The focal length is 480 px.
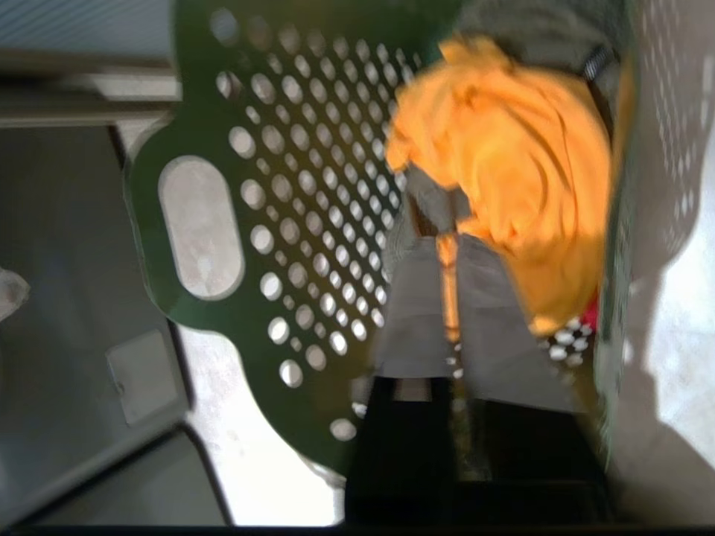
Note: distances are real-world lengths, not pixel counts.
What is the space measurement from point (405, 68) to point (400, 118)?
8.1 centimetres

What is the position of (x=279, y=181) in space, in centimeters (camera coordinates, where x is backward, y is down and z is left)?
(-42.4, -7.6, 6.6)

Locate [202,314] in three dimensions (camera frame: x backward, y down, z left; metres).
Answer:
(-0.385, 0.035, 0.118)

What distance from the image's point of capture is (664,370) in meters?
0.518

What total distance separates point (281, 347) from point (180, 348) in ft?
2.454

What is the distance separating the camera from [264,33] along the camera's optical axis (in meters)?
0.401

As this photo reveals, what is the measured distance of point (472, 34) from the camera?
0.446 m

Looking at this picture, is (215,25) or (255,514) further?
(255,514)

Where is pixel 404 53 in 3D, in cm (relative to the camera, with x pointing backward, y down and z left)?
(-51.8, -23.4, -5.2)

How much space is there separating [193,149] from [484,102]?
9.59 inches

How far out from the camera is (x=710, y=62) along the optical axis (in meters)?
0.426

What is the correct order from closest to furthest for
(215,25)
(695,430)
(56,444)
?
(215,25) < (695,430) < (56,444)

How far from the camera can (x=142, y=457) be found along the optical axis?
3.373 feet

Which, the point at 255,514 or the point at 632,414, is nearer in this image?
the point at 632,414

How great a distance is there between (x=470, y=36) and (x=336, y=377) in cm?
35.0

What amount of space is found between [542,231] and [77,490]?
96.5 cm

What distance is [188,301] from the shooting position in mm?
375

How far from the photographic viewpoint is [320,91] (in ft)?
1.493

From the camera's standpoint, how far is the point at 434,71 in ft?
1.469

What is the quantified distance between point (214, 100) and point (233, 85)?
0.075 feet

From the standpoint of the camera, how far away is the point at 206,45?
1.223 feet

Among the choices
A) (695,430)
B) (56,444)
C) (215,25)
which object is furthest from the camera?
(56,444)

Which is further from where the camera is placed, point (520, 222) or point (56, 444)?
point (56, 444)
